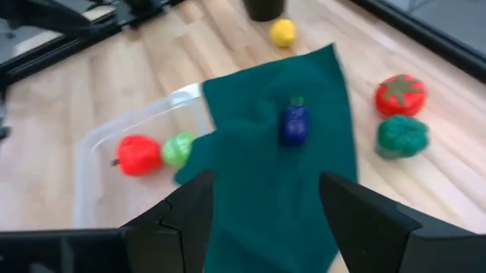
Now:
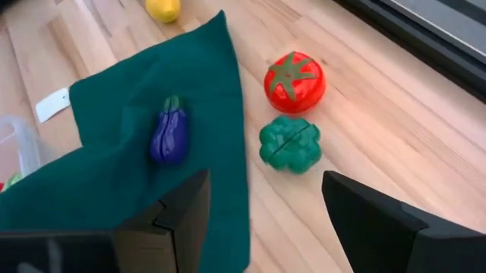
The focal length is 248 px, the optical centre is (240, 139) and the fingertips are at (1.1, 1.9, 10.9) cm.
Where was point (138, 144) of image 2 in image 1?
[274, 126]
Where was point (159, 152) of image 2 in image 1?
[292, 132]
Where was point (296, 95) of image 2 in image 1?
[406, 103]
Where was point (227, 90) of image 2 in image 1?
[337, 98]
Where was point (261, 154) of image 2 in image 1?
[381, 140]
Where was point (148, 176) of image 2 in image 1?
[279, 150]
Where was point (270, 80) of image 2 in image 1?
[384, 92]
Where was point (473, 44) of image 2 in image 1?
out of view
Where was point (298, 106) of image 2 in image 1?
[407, 111]
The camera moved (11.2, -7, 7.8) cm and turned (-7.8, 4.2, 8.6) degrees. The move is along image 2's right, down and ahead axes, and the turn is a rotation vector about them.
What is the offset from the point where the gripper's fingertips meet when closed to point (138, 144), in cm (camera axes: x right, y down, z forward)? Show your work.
In image 1: (274, 126)
Lens distortion: small
Corrected for the turn = (274, 126) rotated by (7.8, -4.2, -8.6) degrees = (251, 88)
Shift in x = 251 - 138 = 113 px
Pixels from centre = 251 - 240 = 11 px
Depth = (focal length · move right - pixels from centre · move ahead) / shift = (248 · 11.2 - 11 · 7.8) / 113 = (2777.6 - 85.8) / 113 = 2691.8 / 113 = 23.8 cm
Right of the camera = (x - centre x) · depth / focal length = (138 - 240) · 23.8 / 248 = -9.8 cm
Down from the camera = (y - centre y) · depth / focal length = (144 - 139) · 23.8 / 248 = 0.5 cm
Offset = (right, down, depth) - fingertips = (-9.8, 0.5, 23.8) - (1.1, 1.9, 10.9) = (-10.9, -1.4, 12.9) cm
Is that point where the fingertips would close? no
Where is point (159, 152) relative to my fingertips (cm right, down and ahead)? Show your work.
In image 1: (292, 132)
Lens distortion: small
Corrected for the turn = (292, 132) rotated by (7.8, -4.2, -8.6) degrees = (270, 92)
Shift in x = 270 - 159 = 111 px
Pixels from centre = 270 - 240 = 30 px
Depth = (focal length · move right - pixels from centre · move ahead) / shift = (248 · 11.2 - 30 · 7.8) / 111 = (2777.6 - 234) / 111 = 2543.6 / 111 = 22.9 cm
Right of the camera = (x - centre x) · depth / focal length = (159 - 240) · 22.9 / 248 = -7.5 cm
Down from the camera = (y - centre y) · depth / focal length = (152 - 139) · 22.9 / 248 = 1.2 cm
Offset = (right, down, depth) - fingertips = (-7.5, 1.2, 22.9) - (1.1, 1.9, 10.9) = (-8.6, -0.7, 12.0) cm
Is that point where the fingertips would close? no
